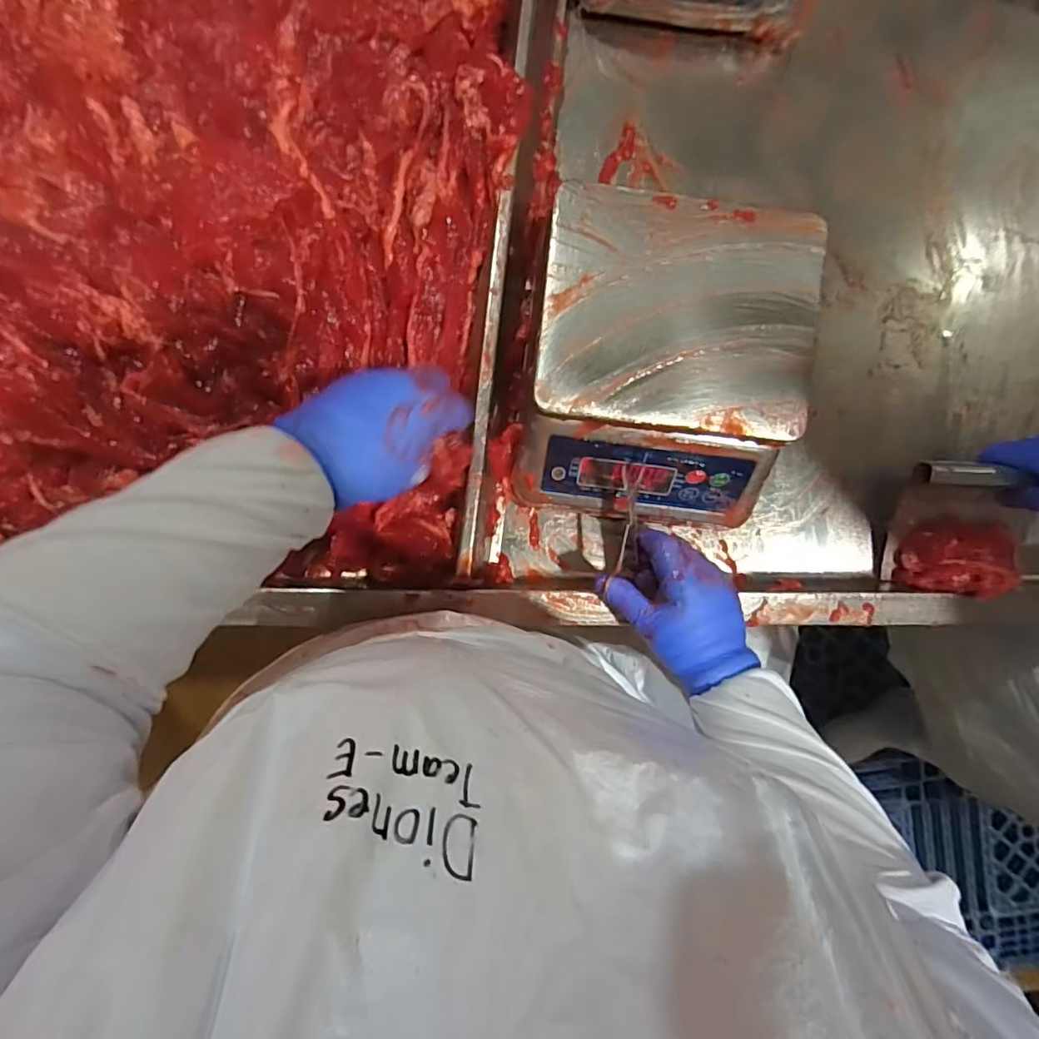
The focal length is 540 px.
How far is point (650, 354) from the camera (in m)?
0.428
